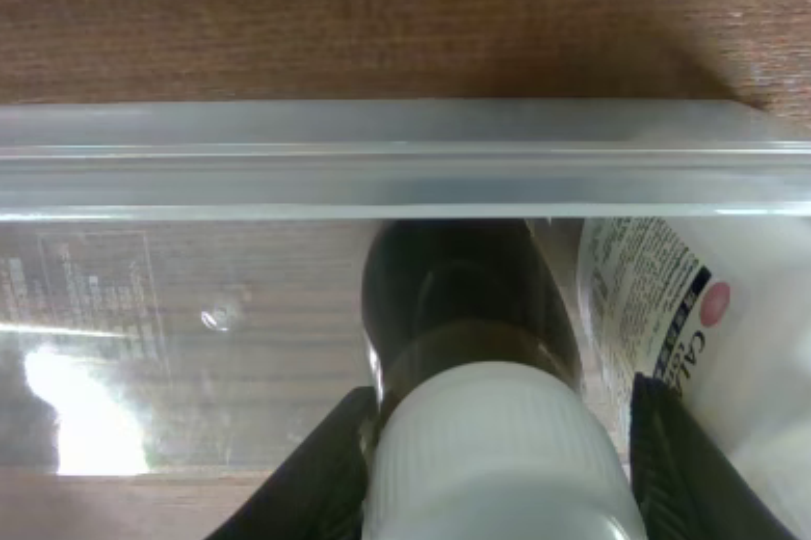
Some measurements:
**Question:** With the photo rotated by one half turn, is the white cap near (485, 410) to the right or left of the white bottle near (797, 366)?
**Answer:** right

**Question:** If the photo is rotated 180 degrees, on which side of the white cap near (485, 410) does the white bottle near (797, 366) appear, right or left?
**Answer:** left

